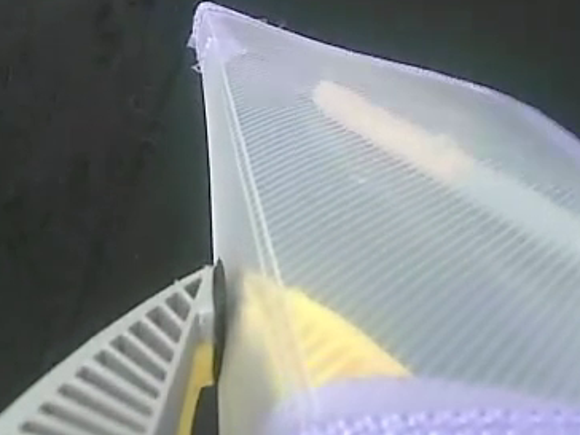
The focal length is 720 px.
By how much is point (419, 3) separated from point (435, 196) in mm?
116

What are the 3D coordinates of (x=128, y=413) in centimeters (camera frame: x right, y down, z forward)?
(-2.1, 2.6, 9.8)

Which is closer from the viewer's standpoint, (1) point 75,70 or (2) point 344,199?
(2) point 344,199

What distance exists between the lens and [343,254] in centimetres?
19.2

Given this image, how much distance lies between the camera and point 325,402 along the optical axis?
9.5 cm

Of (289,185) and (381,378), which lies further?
(289,185)

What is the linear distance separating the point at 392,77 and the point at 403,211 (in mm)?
90

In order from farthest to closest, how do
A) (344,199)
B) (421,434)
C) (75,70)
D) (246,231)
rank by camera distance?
(75,70), (344,199), (246,231), (421,434)

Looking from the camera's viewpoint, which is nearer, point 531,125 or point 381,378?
point 381,378

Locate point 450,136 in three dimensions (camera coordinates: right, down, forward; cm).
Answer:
(6.0, -3.0, 26.7)

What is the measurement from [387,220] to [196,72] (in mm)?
120

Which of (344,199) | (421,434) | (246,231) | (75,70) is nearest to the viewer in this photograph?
(421,434)

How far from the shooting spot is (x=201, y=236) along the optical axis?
0.933 ft

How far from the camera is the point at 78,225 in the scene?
27.9cm

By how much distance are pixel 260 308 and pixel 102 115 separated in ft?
0.59

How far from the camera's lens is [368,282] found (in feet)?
0.61

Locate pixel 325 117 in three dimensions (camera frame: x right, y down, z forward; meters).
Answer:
(0.012, -0.035, 0.247)

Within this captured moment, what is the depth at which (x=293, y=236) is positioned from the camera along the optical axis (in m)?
0.19

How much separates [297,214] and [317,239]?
0.41 inches

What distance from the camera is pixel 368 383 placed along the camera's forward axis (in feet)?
0.33

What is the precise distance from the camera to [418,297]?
0.619 feet

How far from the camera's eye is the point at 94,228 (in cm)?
28.0

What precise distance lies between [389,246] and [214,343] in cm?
8.8
